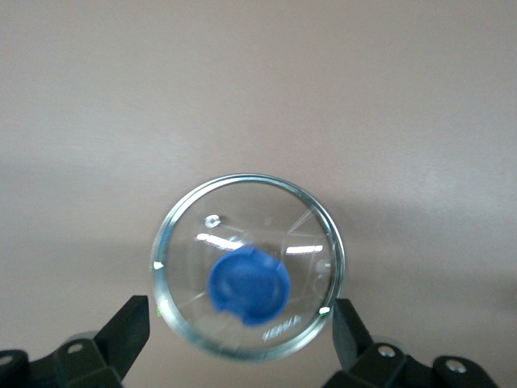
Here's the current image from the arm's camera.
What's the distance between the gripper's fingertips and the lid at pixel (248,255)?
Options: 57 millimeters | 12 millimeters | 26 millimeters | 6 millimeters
57 millimeters
